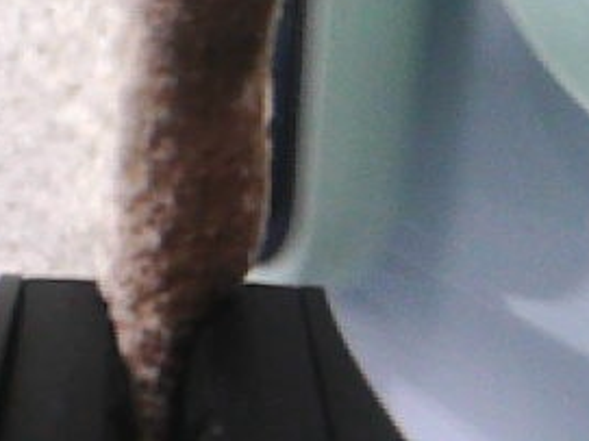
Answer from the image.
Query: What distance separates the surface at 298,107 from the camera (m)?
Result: 0.263 m
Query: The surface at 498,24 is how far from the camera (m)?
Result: 0.288 m
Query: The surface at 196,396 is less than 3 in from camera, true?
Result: no
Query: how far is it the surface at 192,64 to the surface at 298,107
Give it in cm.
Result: 16.7 cm
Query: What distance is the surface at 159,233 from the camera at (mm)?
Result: 102 mm
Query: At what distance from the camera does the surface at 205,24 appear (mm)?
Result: 97 mm
